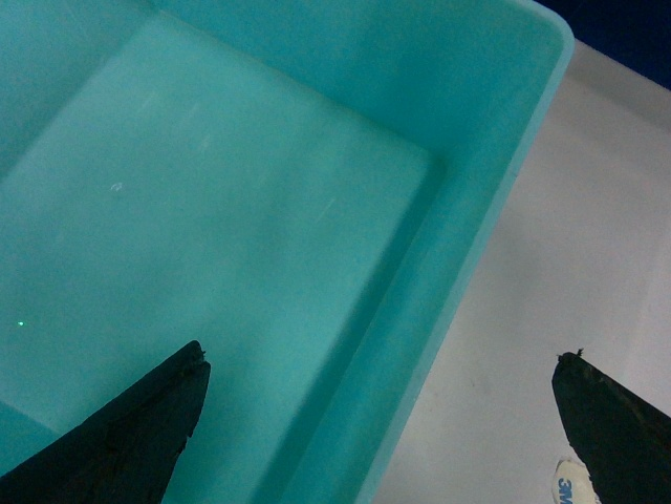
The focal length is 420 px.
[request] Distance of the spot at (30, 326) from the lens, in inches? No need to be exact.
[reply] Somewhere near 8 inches.
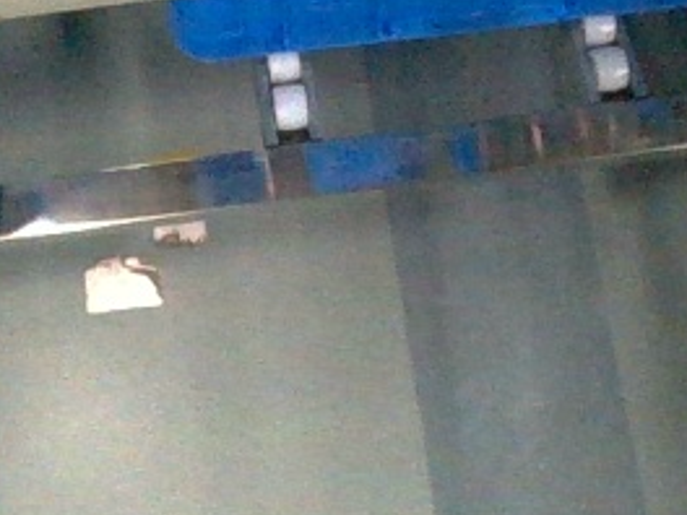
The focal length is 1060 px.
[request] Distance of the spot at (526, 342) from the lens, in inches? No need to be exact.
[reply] Somewhere near 37 inches.
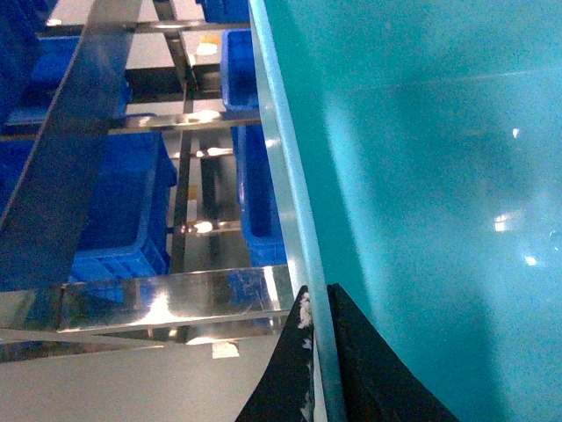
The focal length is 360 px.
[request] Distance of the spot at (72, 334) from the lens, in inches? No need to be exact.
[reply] Somewhere near 10 inches.
